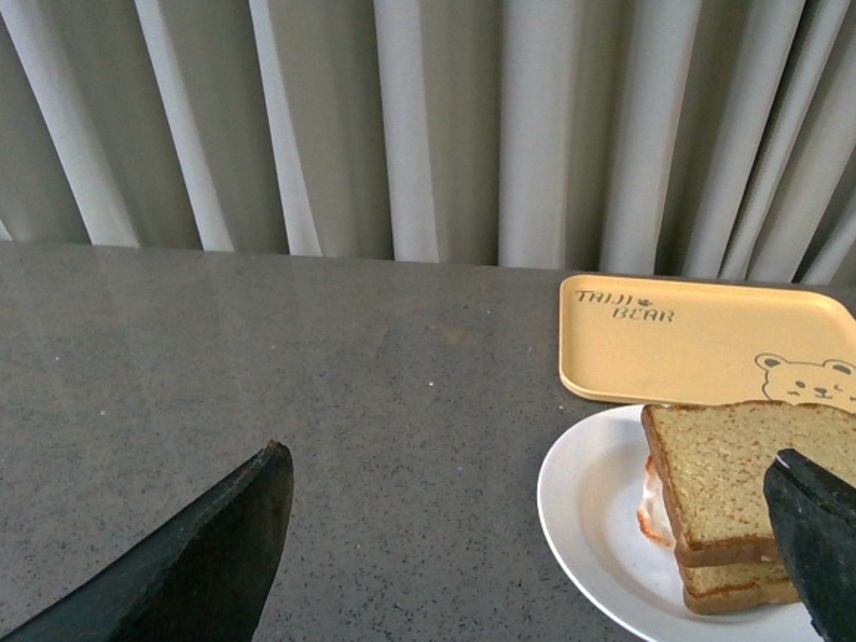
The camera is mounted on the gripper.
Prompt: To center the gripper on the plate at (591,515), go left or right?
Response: right

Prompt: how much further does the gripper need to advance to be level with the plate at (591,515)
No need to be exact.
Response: approx. 20 cm

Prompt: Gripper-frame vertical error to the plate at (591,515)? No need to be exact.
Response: down 22 cm

